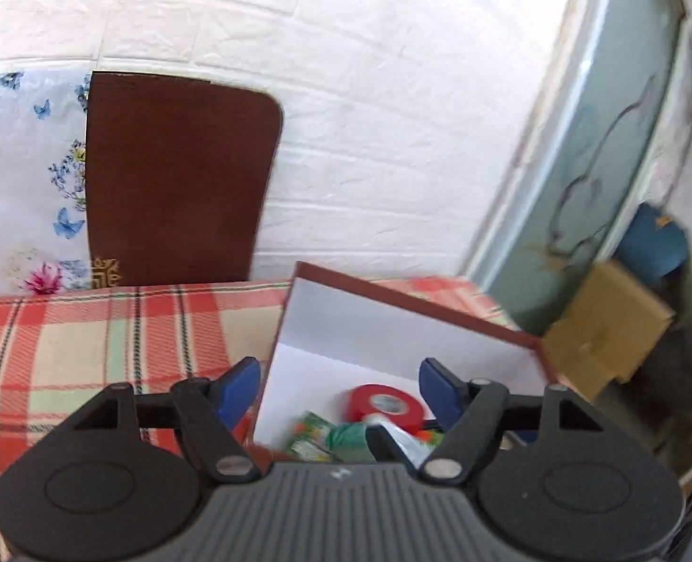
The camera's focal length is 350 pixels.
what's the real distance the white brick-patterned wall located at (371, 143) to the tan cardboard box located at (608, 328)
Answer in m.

approx. 1.091 metres

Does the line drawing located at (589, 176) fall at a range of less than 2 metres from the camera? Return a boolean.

true

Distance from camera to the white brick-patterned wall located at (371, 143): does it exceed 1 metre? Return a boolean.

false

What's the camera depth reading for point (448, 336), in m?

approx. 0.341 metres

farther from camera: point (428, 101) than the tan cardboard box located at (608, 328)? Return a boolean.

false

